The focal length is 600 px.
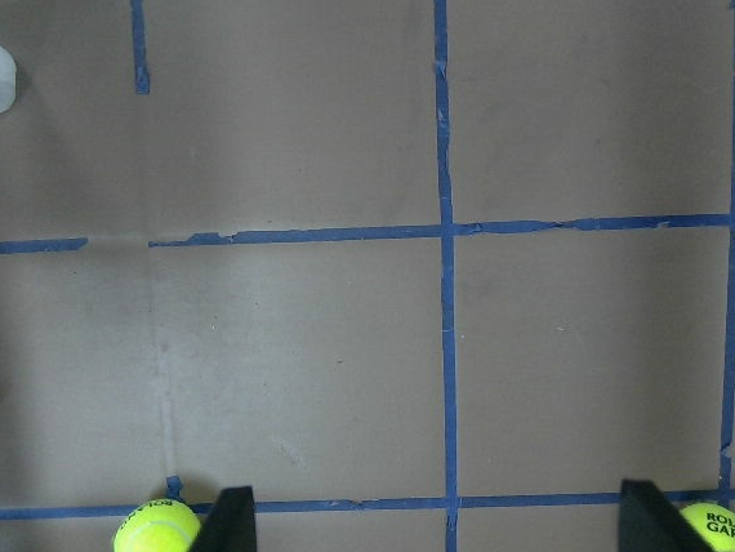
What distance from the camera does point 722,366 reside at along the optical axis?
49.6 cm

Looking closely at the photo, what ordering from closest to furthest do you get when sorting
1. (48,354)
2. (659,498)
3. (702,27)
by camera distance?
(659,498), (702,27), (48,354)

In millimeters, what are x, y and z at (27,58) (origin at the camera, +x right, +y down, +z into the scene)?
(-279, -179, 499)

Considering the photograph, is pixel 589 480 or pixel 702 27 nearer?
pixel 702 27

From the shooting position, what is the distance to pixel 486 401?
512 millimetres

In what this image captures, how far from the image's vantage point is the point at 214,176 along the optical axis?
501mm

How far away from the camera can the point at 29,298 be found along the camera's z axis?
52.4cm

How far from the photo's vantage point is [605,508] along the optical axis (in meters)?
0.518

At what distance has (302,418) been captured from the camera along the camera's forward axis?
523 mm

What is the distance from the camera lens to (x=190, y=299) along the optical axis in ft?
1.693

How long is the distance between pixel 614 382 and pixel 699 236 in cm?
14.1

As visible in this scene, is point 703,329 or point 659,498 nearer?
point 659,498

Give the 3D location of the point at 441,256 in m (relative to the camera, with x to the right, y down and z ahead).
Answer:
(0.062, -0.017, 0.498)

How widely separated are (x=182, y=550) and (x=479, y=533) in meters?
0.252

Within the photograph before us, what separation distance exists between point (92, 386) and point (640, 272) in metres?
0.481

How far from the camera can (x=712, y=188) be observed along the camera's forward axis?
0.478m

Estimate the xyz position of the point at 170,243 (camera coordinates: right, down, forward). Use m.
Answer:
(-0.166, -0.028, 0.511)

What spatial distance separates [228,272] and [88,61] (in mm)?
206

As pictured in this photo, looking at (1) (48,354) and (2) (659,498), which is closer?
(2) (659,498)

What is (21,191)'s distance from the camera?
0.513m

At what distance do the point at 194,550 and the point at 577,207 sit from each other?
0.438 m

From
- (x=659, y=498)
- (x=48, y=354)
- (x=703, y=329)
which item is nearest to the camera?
(x=659, y=498)

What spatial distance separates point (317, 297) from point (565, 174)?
0.230 meters
